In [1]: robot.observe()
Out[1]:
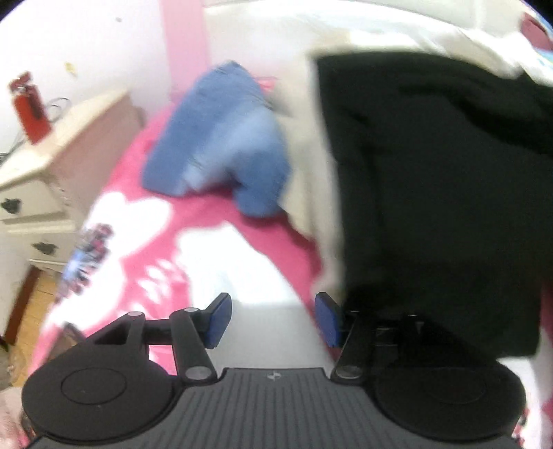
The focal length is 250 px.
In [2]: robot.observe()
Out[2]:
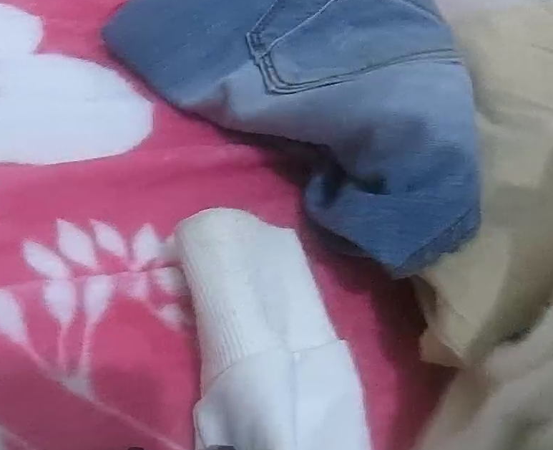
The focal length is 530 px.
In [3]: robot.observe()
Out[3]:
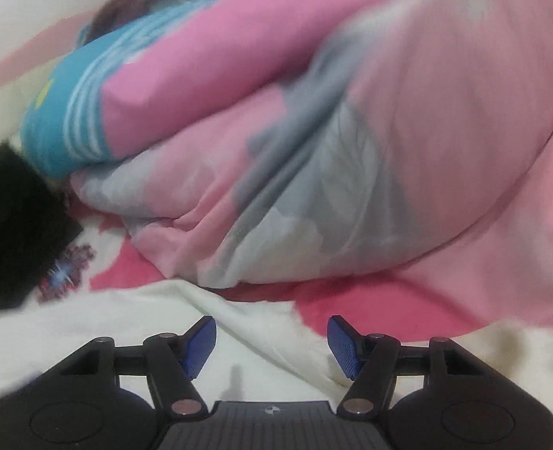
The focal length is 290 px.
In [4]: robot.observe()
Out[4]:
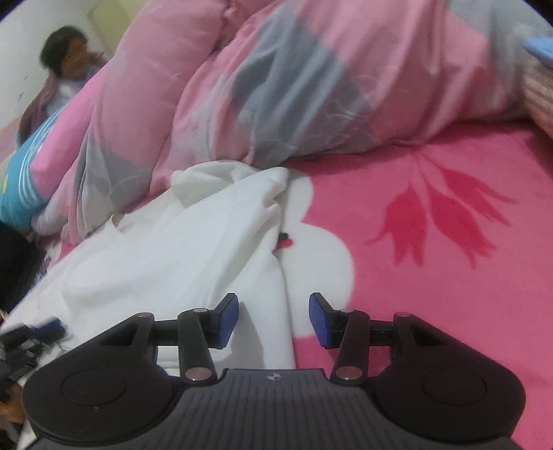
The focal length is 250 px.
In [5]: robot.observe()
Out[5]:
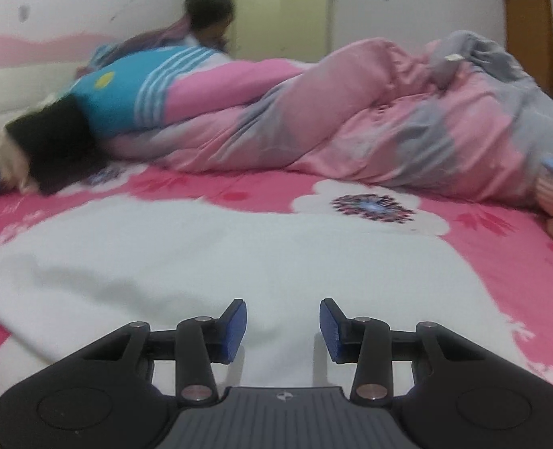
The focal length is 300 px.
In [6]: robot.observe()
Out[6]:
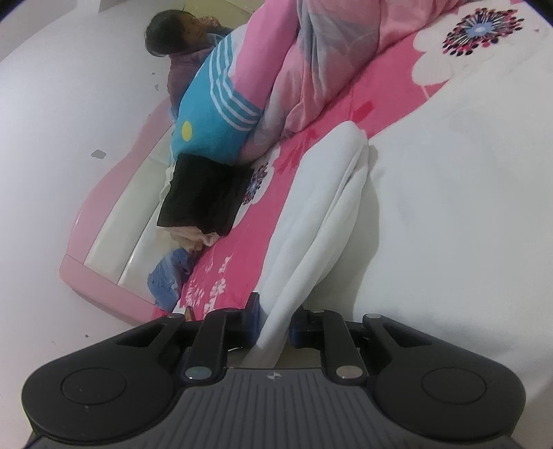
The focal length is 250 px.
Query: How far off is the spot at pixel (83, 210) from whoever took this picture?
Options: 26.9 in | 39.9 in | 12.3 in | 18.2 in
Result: 39.9 in
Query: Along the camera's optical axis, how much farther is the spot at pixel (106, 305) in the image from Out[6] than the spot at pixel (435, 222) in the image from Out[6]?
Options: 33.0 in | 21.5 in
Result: 33.0 in
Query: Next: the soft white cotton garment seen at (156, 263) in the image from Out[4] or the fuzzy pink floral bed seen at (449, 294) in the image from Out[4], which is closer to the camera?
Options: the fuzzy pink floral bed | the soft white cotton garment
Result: the fuzzy pink floral bed
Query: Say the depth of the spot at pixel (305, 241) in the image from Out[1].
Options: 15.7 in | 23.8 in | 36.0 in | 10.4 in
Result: 10.4 in
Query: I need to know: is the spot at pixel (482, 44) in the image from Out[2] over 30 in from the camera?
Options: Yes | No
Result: No
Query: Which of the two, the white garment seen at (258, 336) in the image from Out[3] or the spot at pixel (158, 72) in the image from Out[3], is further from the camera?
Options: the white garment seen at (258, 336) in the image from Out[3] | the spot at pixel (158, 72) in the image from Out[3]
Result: the spot at pixel (158, 72) in the image from Out[3]
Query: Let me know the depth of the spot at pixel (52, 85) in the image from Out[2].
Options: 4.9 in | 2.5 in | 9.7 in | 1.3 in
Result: 9.7 in
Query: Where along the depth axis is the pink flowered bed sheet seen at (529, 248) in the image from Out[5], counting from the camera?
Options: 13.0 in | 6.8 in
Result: 13.0 in
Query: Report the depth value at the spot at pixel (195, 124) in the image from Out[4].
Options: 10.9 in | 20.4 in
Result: 10.9 in
